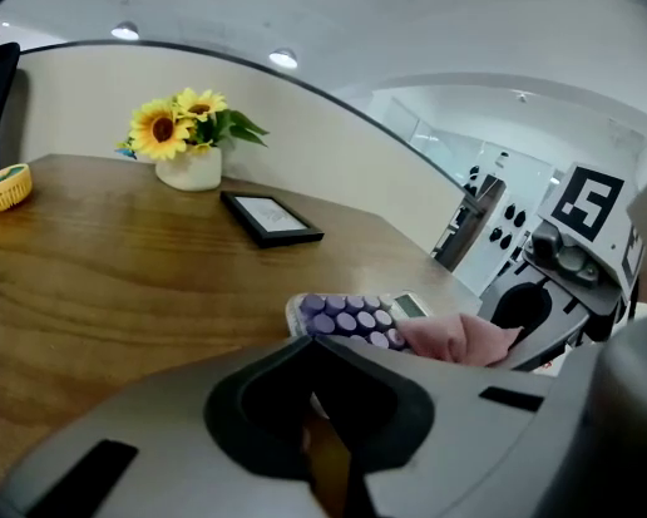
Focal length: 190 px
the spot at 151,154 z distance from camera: 18.4 cm
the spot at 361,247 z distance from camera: 35.2 cm
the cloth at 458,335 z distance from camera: 14.3 cm
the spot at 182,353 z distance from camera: 9.6 cm
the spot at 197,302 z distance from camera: 12.9 cm
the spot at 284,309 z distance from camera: 16.5 cm
